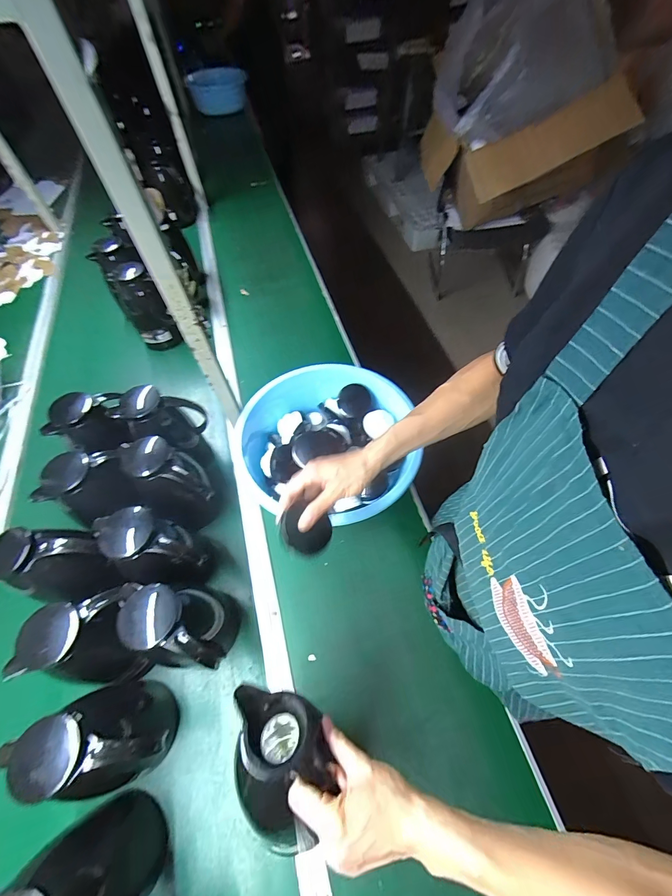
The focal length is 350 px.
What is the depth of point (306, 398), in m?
0.668
